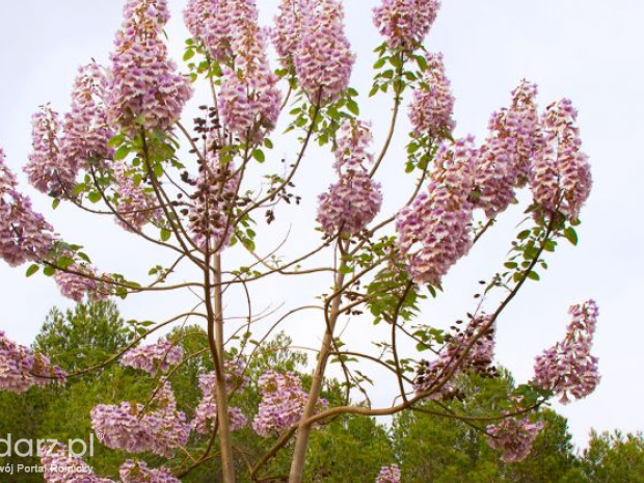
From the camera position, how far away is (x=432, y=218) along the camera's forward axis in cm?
534

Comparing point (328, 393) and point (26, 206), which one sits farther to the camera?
point (328, 393)

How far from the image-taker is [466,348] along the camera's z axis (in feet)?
20.0

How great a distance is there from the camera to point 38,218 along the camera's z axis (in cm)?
679

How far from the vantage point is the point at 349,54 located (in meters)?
6.27

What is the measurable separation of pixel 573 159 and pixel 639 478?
20.5 metres

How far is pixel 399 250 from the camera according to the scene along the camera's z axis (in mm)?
5805

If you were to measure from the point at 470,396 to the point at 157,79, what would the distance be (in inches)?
684

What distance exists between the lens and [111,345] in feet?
88.4

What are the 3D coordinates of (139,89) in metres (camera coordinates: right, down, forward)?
(-1.19, -0.99, 5.63)

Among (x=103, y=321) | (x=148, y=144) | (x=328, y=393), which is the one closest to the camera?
(x=148, y=144)

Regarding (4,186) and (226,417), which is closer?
(4,186)

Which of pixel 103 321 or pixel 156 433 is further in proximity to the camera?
pixel 103 321

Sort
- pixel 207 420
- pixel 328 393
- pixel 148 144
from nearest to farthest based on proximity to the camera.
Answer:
pixel 148 144
pixel 207 420
pixel 328 393

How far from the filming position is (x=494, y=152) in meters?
5.96

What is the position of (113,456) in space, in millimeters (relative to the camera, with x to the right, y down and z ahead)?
(-4445, 4595, 18353)

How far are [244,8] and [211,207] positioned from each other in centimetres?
157

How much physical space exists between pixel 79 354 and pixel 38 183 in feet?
6.58

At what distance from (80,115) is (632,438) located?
2372cm

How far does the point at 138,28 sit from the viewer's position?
234 inches

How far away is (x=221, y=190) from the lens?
6.40 meters

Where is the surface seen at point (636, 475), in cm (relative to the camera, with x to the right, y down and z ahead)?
(841, 627, 2398)

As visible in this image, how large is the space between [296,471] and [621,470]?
63.0 feet
